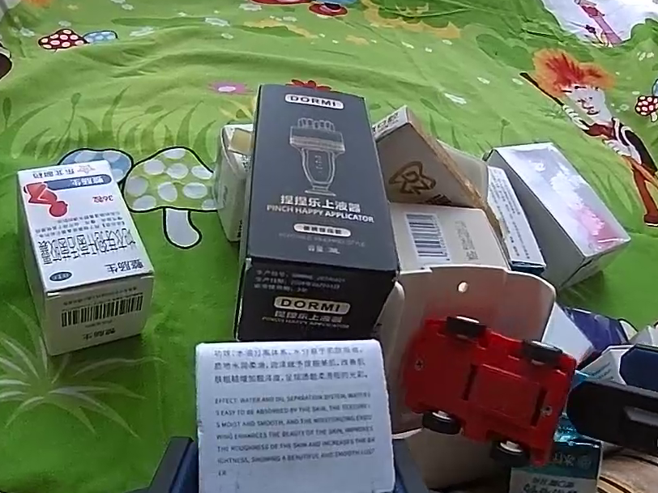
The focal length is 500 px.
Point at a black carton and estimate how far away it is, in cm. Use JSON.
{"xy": [318, 258], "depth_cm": 12.0}
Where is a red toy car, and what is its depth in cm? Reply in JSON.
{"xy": [476, 382], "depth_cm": 14.5}
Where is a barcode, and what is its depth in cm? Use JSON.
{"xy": [107, 309], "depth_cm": 17.1}
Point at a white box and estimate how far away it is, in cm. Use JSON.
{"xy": [89, 269], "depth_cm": 16.1}
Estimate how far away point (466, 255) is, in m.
0.18
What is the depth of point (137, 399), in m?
0.18
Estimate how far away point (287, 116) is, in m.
0.15
